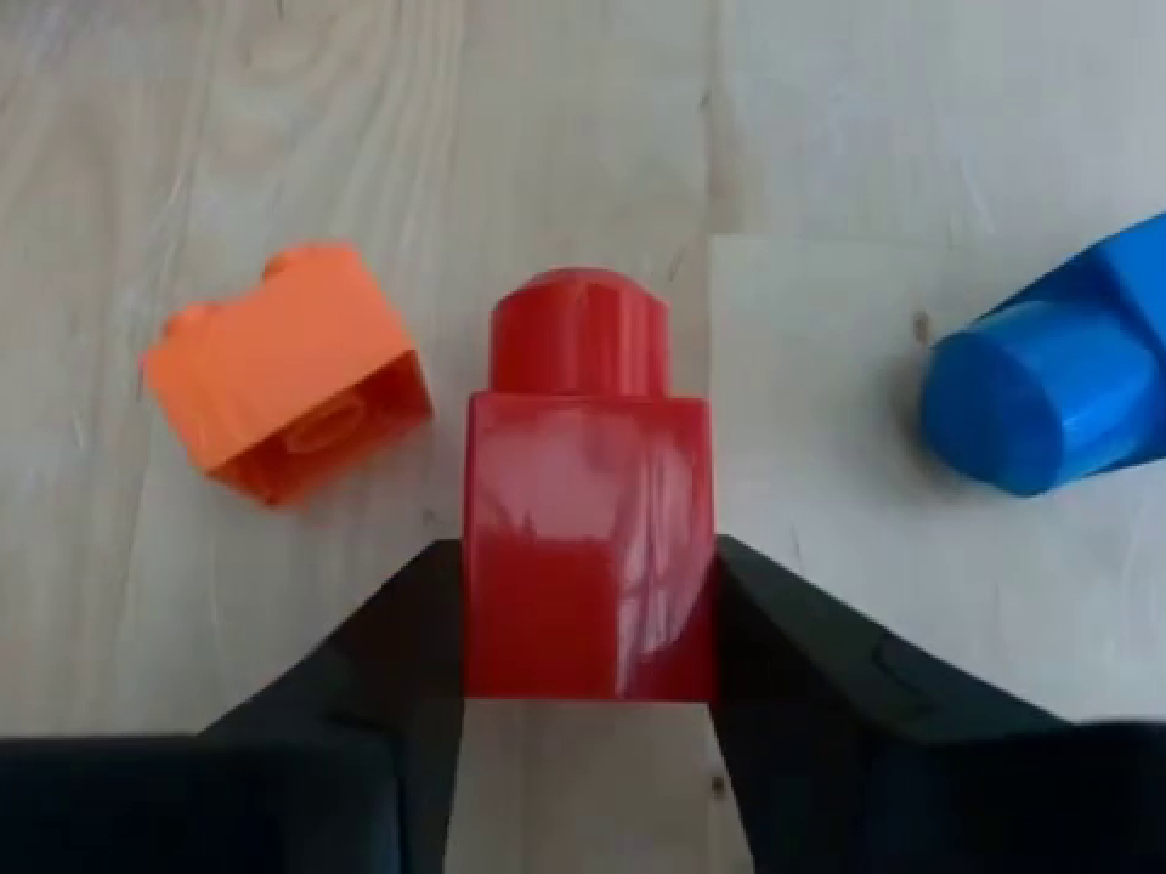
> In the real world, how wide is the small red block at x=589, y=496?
Approximately 3.0 cm.
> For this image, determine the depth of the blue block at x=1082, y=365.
Around 10.4 cm.
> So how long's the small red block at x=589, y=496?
Somewhere around 5.5 cm.
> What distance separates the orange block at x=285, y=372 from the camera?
About 10.1 cm from the camera.
